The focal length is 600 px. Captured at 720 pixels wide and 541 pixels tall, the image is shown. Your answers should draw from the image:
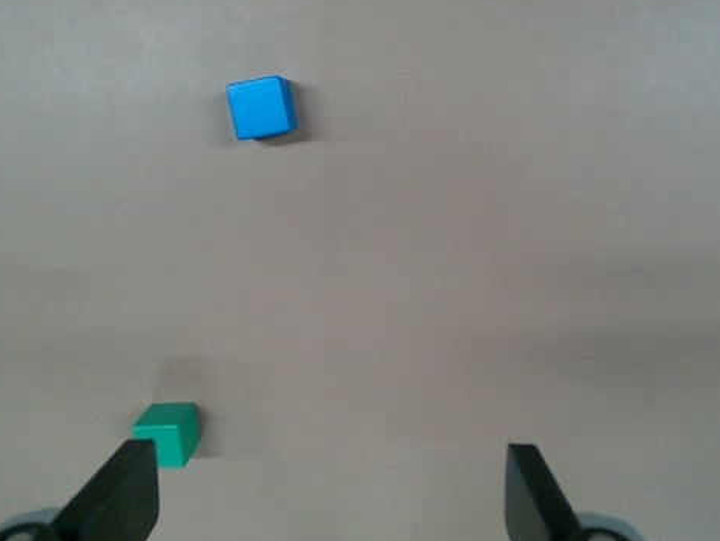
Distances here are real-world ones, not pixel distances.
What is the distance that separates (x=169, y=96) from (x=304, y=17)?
0.151m

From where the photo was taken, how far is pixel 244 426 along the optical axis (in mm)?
652

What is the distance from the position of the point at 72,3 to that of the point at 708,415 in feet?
2.485

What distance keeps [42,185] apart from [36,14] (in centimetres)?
16.3

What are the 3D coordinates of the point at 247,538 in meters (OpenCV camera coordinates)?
(-0.126, 0.302, 0.687)

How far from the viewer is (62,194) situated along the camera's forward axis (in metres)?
0.602

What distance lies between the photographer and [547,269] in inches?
23.17

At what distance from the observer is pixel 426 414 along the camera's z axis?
2.084 ft

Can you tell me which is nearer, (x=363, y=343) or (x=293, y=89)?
(x=293, y=89)

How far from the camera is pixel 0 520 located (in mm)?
701

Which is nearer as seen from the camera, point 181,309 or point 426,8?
point 426,8

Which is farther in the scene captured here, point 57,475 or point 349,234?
point 57,475

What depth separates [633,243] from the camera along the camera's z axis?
576 mm

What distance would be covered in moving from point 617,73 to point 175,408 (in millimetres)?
558

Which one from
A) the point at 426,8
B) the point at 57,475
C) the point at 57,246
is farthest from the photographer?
the point at 57,475

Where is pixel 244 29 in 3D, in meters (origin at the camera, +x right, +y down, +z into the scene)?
(-0.108, -0.226, 0.550)

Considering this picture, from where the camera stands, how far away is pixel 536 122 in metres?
0.554

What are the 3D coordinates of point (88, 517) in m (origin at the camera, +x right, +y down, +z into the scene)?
(-0.053, 0.048, 0.119)

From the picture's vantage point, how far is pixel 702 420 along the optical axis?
24.29 inches

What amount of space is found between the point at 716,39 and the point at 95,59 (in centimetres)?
58.4

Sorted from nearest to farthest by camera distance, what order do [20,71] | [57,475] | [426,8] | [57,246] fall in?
[426,8] < [20,71] < [57,246] < [57,475]

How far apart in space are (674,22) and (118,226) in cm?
57.0

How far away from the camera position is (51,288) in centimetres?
62.7
